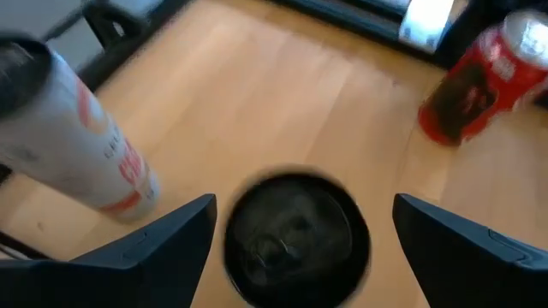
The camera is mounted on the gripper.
Prompt: Left of the end effector or right of it, where's the red Coca-Cola can at pixel <497, 77>?
Response: Right

Prompt: Should the arm shift up or down, in the image from its camera, to be aimed at the red Coca-Cola can at pixel <497, 77>?
Response: Up

Prompt: Tell me whether the jaws would still fall short of the red Coca-Cola can at pixel <497, 77> once pushed 2.4 inches along their axis. (yes/no)
Response: Yes

